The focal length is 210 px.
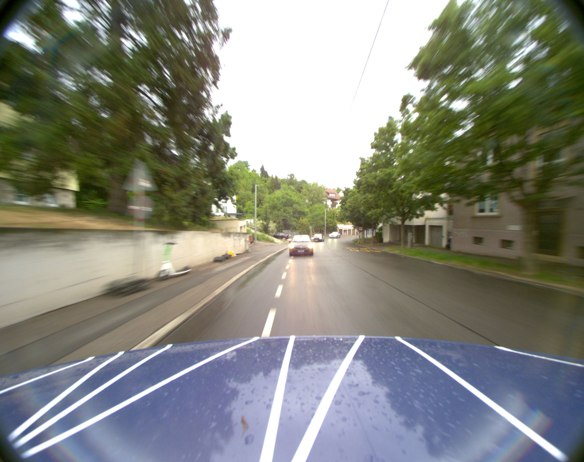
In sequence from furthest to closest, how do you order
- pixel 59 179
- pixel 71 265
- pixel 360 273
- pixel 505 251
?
pixel 505 251, pixel 59 179, pixel 360 273, pixel 71 265

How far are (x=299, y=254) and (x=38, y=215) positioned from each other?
39.6ft

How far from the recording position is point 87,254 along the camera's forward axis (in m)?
4.36

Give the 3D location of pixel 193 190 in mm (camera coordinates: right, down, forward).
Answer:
(-4034, -1724, 8295)

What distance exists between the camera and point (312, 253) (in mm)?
14963

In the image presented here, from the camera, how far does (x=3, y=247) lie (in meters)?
3.10

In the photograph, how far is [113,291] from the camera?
15.0 ft

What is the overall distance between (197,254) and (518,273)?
1291 centimetres

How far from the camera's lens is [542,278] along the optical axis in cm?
699

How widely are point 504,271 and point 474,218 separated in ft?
21.7

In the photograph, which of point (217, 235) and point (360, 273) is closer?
point (360, 273)

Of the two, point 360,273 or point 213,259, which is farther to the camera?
point 213,259

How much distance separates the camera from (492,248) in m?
12.5

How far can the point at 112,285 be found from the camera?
4.91 m

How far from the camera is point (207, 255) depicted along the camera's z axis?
9.92 metres

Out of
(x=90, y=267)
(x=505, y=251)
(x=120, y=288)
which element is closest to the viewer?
(x=90, y=267)

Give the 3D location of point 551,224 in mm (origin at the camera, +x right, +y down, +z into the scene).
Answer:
(13715, -445, 10903)

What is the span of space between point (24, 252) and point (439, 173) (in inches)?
578

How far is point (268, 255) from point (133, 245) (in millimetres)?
10005

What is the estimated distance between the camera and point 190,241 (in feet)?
27.8

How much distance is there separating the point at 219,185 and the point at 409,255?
1376cm

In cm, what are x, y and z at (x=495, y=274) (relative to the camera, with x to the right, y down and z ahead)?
(799, 162, 810)

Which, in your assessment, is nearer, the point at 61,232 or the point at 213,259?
the point at 61,232
